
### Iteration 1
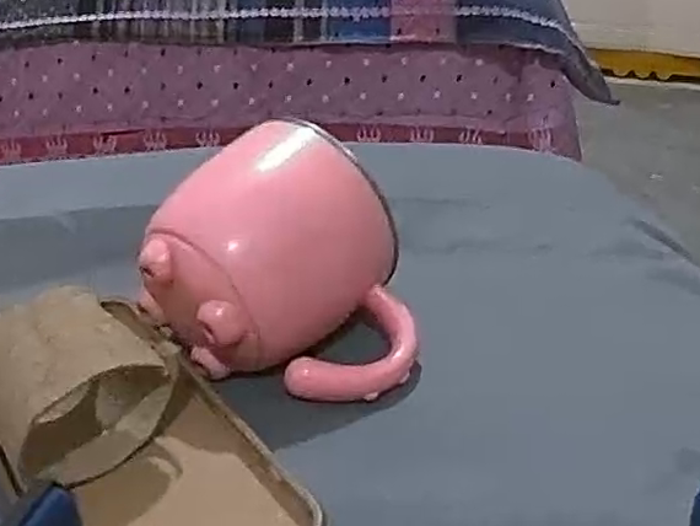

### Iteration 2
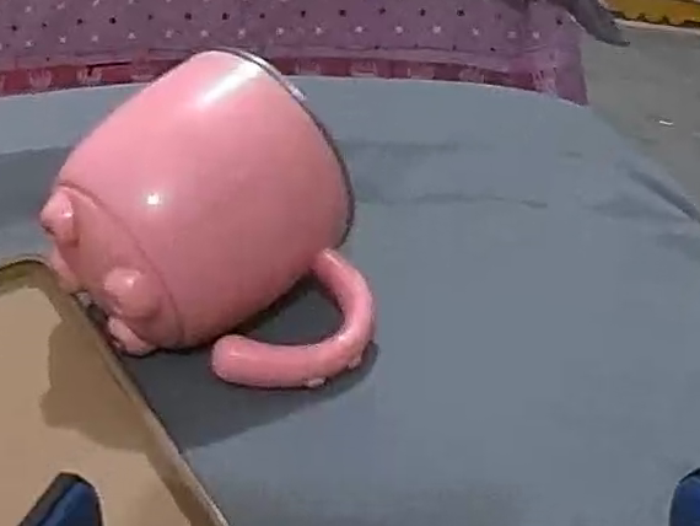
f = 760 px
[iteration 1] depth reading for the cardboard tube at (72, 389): 193 millimeters
